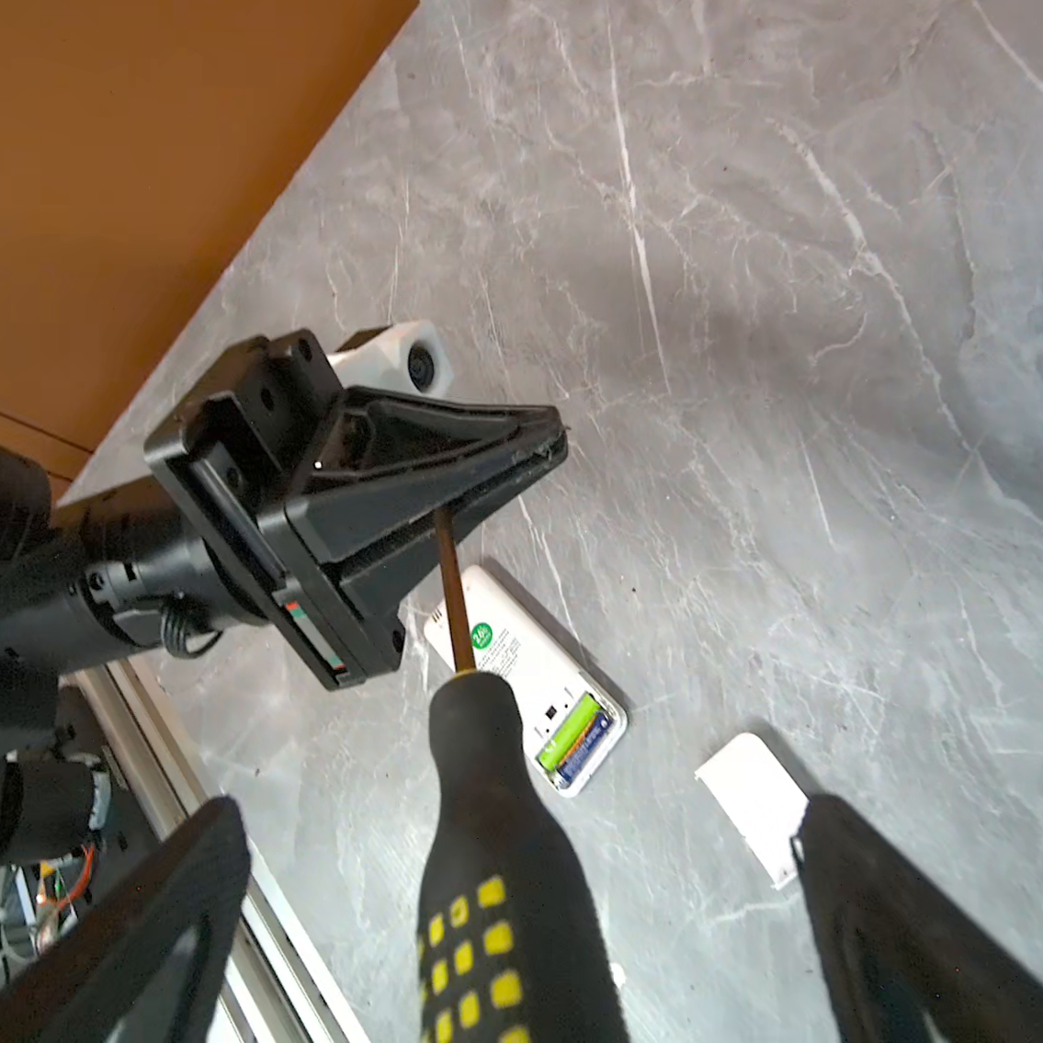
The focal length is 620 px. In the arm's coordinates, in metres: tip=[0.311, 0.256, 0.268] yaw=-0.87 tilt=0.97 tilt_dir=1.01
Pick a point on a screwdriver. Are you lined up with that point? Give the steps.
Screwdriver: at (513, 957)
Where the gripper would land if lowered straight down: (512, 827)
Gap right in the image: about 0.005 m
Gap up in the image: about -0.013 m
Image right, in the arm's axes = (cos(yaw), sin(yaw)) = (cos(-0.87), sin(-0.87)) = (0.645, -0.764)
Image up, in the arm's axes = (-sin(yaw), cos(yaw)) = (0.764, 0.645)
Move = gap right * image right + gap up * image up = 0.005 * (0.645, -0.764) + (-0.013) * (0.764, 0.645) = (-0.007, -0.012) m
Goal = tip + move = (0.311, 0.256) + (-0.007, -0.012) = (0.304, 0.244) m
Distance to move = sqrt((-0.007)^2 + (-0.012)^2) = 0.014 m
Lined up (within 0.02 m)? 0.014 < 0.02, so yes
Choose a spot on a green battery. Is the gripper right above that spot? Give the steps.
Green battery: at (555, 750)
Where the gripper would land if lowered straight down: (512, 827)
Gap right in the image: about -0.083 m (as if seen from straight overhead; perspective puts the point's pixel right of the landing spot)
Gap up in the image: about 0.021 m
Image right, in the arm's axes = (cos(yaw), sin(yaw)) = (cos(-0.87), sin(-0.87)) = (0.645, -0.764)
Image up, in the arm's axes = (-sin(yaw), cos(yaw)) = (0.764, 0.645)
Move = gap right * image right + gap up * image up = -0.083 * (0.645, -0.764) + 0.021 * (0.764, 0.645) = (-0.037, 0.077) m
Goal = tip + move = (0.311, 0.256) + (-0.037, 0.077) = (0.274, 0.333) m
Distance to move = sqrt((-0.037)^2 + 0.077^2) = 0.085 m
Lined up (within 0.02 m)? 0.085 >= 0.02, so no
